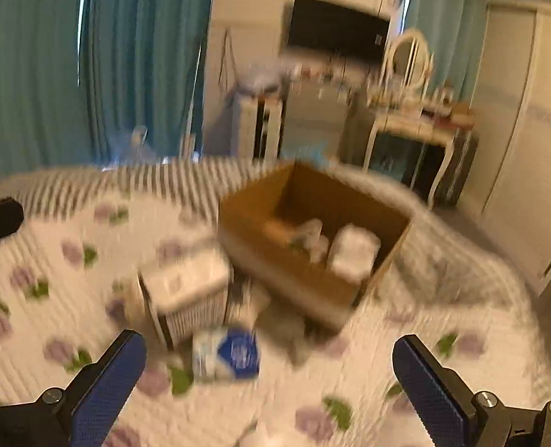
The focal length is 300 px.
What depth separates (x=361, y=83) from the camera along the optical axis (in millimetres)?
2021

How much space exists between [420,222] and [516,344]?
31.5cm

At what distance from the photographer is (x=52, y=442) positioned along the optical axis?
0.04 meters

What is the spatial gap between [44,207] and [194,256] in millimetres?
359

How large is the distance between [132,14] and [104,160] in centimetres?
116.8

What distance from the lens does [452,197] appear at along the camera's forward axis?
7.274 feet

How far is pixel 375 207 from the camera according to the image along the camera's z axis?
0.44m

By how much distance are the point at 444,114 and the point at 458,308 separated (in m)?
2.07

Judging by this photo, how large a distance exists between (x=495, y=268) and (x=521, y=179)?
1.99 m

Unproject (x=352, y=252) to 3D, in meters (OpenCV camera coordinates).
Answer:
(0.109, 0.040, 0.413)

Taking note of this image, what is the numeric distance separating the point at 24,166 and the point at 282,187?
148.6 cm

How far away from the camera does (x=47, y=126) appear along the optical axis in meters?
1.29

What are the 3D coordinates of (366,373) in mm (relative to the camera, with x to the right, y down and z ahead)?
(113, 181, 317)

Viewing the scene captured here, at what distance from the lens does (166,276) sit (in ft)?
0.82

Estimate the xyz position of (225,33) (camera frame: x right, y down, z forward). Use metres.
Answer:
(-0.335, -1.332, 1.745)

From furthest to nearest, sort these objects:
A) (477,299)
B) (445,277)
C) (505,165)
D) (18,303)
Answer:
(505,165) → (445,277) → (477,299) → (18,303)

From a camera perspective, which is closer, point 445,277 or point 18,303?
point 18,303

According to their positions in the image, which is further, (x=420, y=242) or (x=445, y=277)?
(x=420, y=242)

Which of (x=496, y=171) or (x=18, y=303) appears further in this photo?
(x=496, y=171)

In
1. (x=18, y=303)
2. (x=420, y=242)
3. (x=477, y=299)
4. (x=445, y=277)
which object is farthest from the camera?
(x=420, y=242)

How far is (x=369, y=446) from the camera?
0.22 metres

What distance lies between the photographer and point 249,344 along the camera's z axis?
308 mm

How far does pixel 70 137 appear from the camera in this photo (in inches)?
63.06
